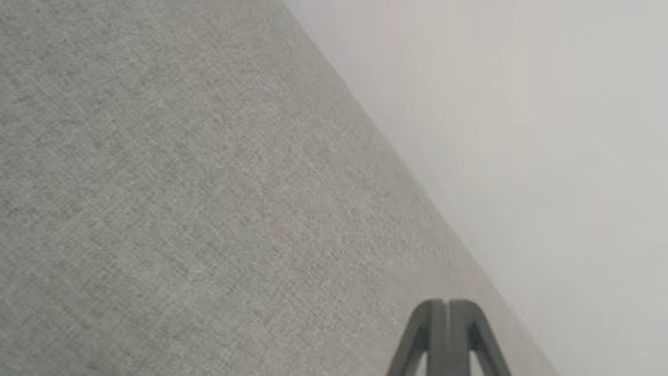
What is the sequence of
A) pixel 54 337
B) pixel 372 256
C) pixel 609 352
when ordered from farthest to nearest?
pixel 609 352, pixel 372 256, pixel 54 337

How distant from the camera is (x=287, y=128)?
0.32m

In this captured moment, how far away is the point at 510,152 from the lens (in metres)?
0.59

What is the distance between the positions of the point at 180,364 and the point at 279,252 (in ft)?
0.24

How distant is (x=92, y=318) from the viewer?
181 millimetres

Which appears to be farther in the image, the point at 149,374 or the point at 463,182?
the point at 463,182

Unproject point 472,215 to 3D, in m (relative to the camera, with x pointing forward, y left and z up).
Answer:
(0.639, -0.161, -0.032)

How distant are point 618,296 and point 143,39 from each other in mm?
609

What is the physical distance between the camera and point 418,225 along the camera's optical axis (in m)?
0.38

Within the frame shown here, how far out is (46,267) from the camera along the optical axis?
0.589ft

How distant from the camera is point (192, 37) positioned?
0.965ft

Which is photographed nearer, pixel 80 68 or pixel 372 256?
pixel 80 68

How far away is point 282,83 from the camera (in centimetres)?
33.8

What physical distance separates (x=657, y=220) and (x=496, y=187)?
19.0 centimetres

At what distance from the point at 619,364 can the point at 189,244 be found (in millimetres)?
681

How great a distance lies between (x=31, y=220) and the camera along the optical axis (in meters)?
0.18

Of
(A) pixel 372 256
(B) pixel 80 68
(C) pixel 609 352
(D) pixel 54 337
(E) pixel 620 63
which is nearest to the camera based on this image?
(D) pixel 54 337

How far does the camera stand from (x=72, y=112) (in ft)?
0.71

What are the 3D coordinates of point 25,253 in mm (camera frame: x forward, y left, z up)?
(178, 86, -19)

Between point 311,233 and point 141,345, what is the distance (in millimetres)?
107

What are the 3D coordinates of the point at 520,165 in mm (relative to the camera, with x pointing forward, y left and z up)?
(595, -205, 26)

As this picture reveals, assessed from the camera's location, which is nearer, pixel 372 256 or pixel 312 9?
pixel 372 256
